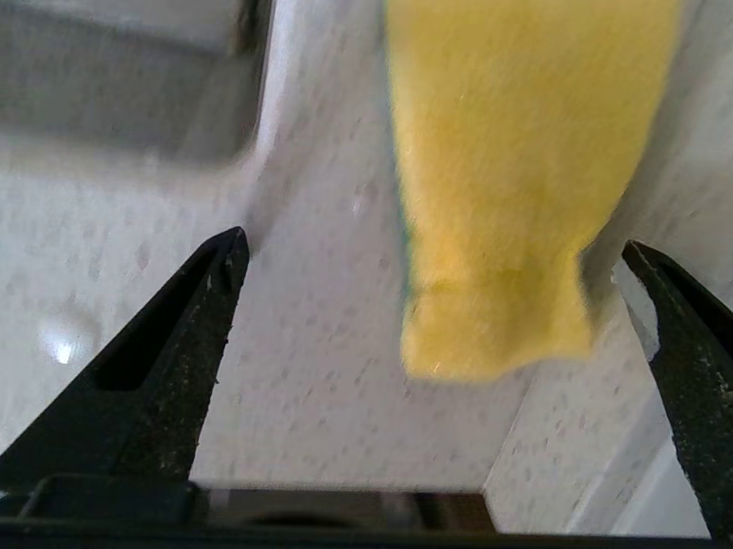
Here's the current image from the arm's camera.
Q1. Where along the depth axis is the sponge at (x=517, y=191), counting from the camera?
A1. Somewhere near 110 mm.

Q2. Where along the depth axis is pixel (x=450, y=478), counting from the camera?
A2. Somewhere near 182 mm.

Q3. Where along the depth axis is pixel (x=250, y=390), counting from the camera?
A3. Somewhere near 152 mm.

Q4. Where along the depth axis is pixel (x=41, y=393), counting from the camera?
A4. Somewhere near 142 mm.

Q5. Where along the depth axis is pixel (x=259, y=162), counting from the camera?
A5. Somewhere near 123 mm.

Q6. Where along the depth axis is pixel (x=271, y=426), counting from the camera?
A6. Somewhere near 159 mm.

